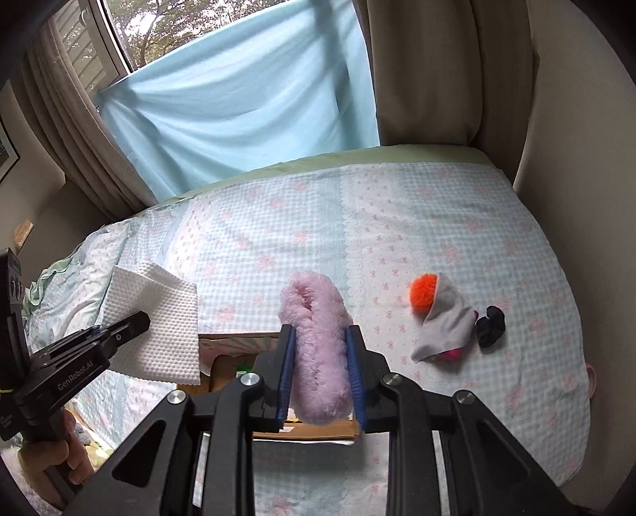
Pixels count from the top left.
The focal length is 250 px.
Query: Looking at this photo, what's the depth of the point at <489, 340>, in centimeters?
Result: 34.7 cm
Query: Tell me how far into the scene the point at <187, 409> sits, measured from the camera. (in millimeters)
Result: 59 mm
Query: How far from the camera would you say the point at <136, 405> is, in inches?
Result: 17.5 in
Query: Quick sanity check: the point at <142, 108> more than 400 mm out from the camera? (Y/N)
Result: Y
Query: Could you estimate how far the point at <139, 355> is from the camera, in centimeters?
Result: 16.0 cm
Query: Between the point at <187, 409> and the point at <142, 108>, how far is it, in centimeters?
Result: 131.8 cm
